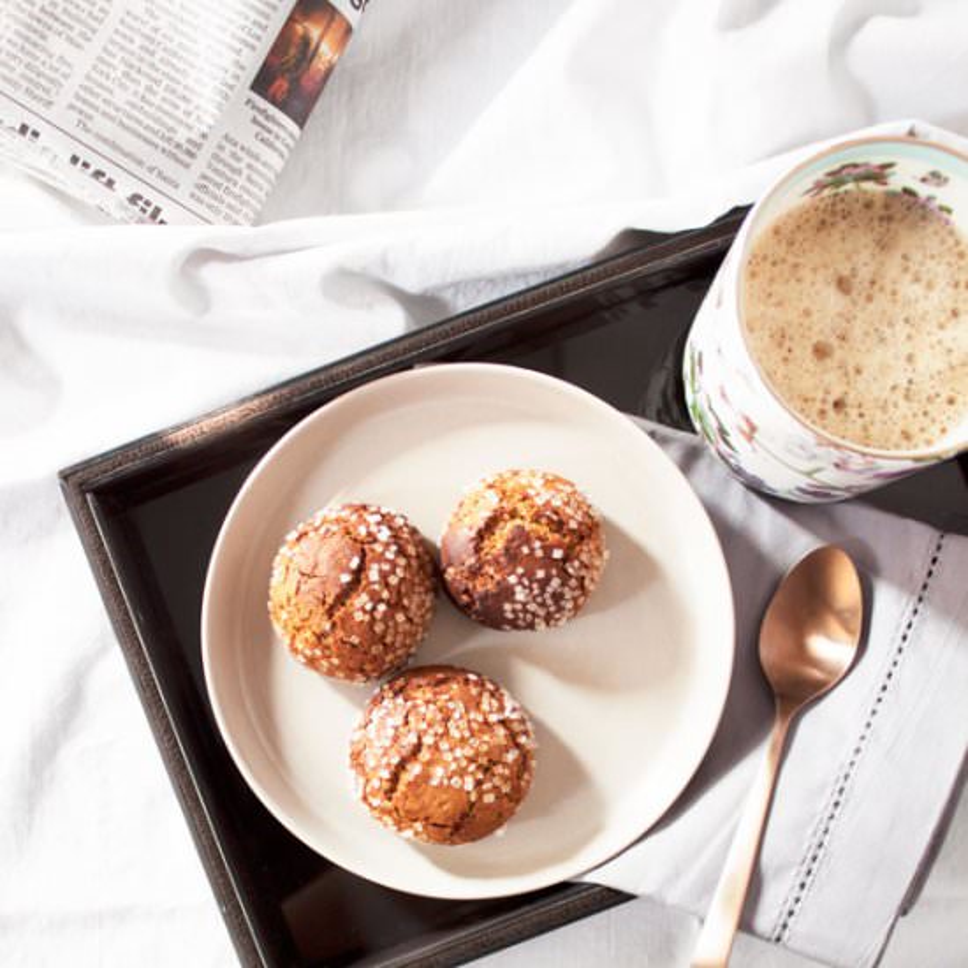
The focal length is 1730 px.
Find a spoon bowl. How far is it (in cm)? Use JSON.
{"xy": [812, 627], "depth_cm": 61.5}
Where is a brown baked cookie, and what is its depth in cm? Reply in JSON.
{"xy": [442, 755], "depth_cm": 58.7}
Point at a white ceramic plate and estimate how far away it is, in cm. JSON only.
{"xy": [562, 676], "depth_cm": 62.6}
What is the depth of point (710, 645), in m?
0.618
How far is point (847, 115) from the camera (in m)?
0.673
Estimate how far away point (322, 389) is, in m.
0.632
